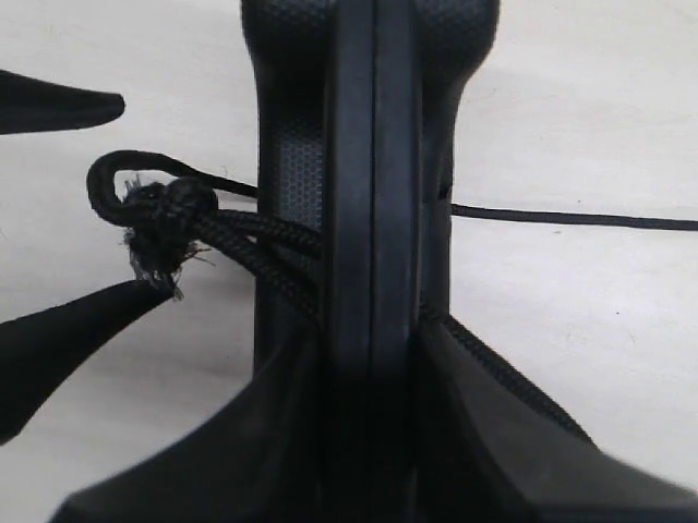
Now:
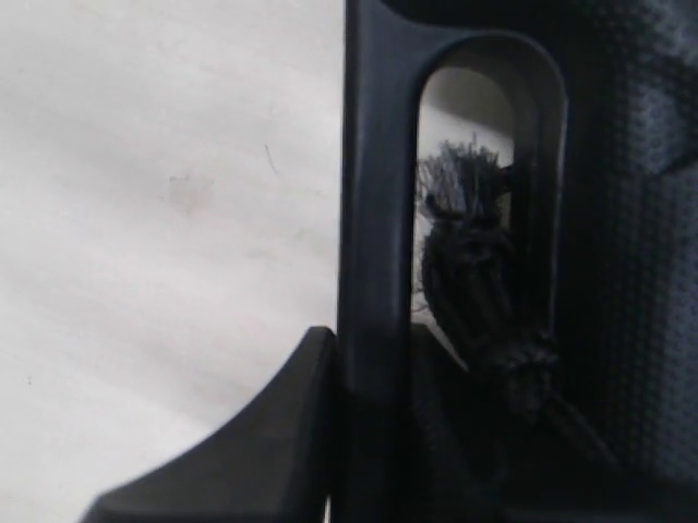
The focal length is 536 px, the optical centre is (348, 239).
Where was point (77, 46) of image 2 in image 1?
out of view
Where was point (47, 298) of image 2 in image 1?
out of view
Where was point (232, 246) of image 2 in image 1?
out of view
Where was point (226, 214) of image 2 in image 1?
out of view
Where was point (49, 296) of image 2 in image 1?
out of view
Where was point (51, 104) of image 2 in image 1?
out of view
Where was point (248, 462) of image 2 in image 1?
on the gripper
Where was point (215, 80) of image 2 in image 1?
out of view
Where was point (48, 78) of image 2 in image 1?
out of view
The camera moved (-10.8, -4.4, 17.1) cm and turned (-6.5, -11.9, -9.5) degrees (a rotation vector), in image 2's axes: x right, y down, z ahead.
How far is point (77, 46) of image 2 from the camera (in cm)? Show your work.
Match in image 1: out of view, so can't triangulate
Depth by eye ≈ 21.3 cm
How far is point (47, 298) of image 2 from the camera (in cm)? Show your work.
Match in image 1: out of view, so can't triangulate
Depth by eye ≈ 22.4 cm
